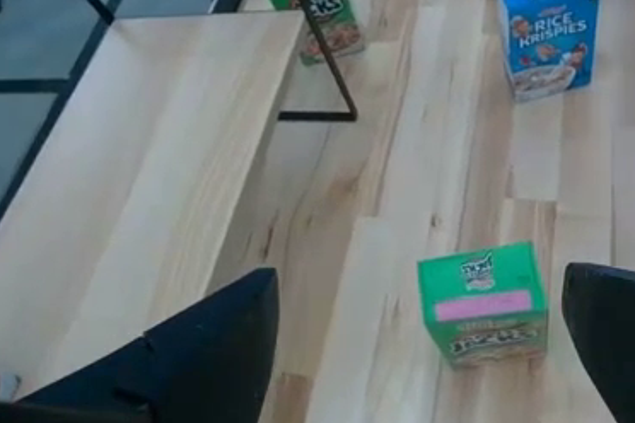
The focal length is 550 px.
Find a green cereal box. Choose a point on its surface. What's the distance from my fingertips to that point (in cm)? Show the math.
Where the fingertips would meet: pixel (419, 292), depth ≈ 11.0 cm
Green cereal box: pixel (482, 304), depth ≈ 32.1 cm
Forward = object depth − fingertip depth = 32.1 − 11.0 = 21.1 cm
Right of the fingertips ≈ 5.6 cm
Down from the fingertips ≈ 4.4 cm
Distance = √(forward² + right² + down²) = √(21.1² + 5.6² + 4.4²) = 22.3 cm
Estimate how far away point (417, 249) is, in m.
0.48
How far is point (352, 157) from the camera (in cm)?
55.2
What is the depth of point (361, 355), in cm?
45.0
